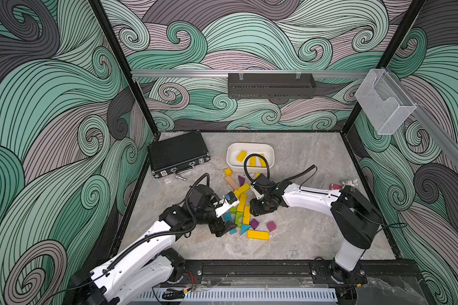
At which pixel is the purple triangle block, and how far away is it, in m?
(241, 180), 0.995 m
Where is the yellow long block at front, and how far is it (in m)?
(258, 235), 0.836 m
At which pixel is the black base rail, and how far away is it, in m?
(294, 272), 0.758 m
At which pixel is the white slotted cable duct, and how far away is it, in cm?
(305, 294), 70.7 cm
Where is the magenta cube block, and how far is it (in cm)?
(271, 226), 86.3 cm
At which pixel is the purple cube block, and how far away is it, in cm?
(254, 223), 85.6 cm
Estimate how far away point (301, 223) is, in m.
0.88
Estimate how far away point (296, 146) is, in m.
1.17
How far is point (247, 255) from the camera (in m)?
0.79
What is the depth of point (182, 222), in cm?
54.2
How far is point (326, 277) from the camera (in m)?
0.74
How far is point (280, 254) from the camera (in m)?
0.80
